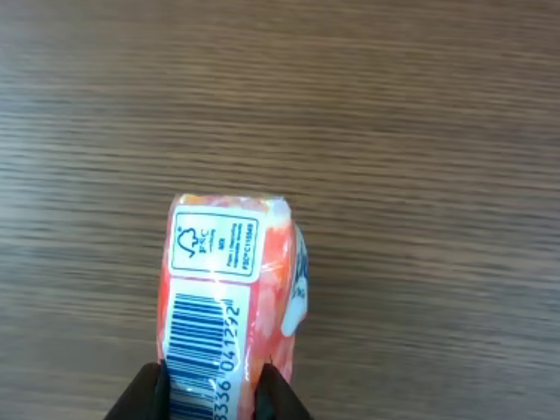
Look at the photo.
**Question:** Please verify whether the lens is less than 9 cm from the spot at (544, 67). Reply YES or NO.
**Answer:** NO

**Question:** How far from the camera would you say the spot at (341, 262) is, in cm?
**Answer:** 18.3 cm

**Question:** Where along the depth axis is the spot at (349, 365), counting from the camera, in cm?
**Answer:** 18.2 cm

**Question:** What's the distance to the spot at (164, 219) from the camera position, in cm?
**Answer:** 17.8 cm

**Question:** Tell me the distance from the camera to the spot at (118, 267). (in cm)
**Answer:** 17.6 cm

